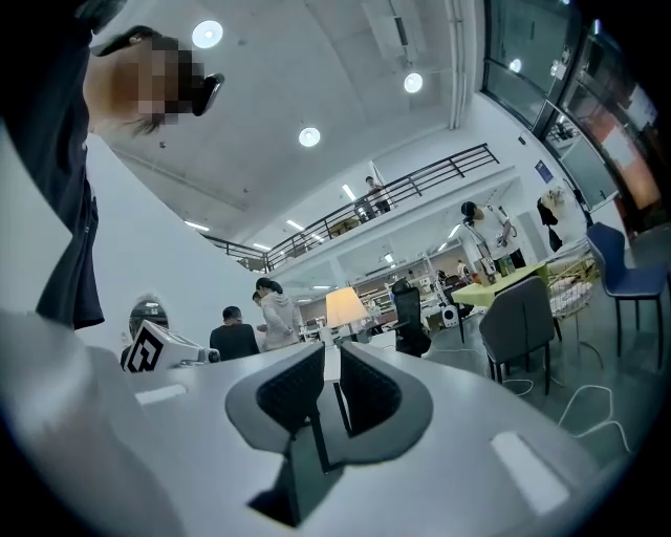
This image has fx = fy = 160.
In camera coordinates, the spot at pixel [207, 136] has a depth of 2.93 m.
From the viewpoint of this photo, the spot at pixel [236, 183] is 4.60 m away.
Given the spot at pixel [204, 181] and the spot at pixel [213, 284], the farther one from the lens is the spot at pixel [204, 181].
distance from the spot at pixel [403, 219] to the spot at pixel [213, 284] is roughly 3.85 m
The depth of the spot at pixel [403, 219] is 3.37 m.
The direct distance between the spot at pixel [204, 181] and the spot at pixel [318, 157] works out to 3.87 m.
By my estimate, the spot at pixel [318, 157] is 4.63 m from the camera.
